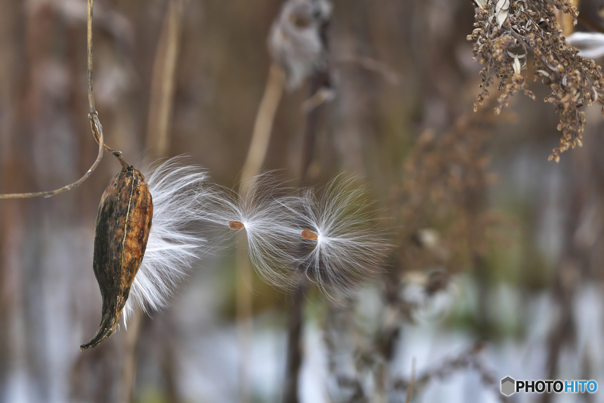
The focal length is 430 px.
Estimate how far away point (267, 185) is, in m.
0.306
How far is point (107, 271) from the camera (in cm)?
22.6
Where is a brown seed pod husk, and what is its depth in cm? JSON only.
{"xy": [120, 244], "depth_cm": 22.4}
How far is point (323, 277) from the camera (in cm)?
29.0
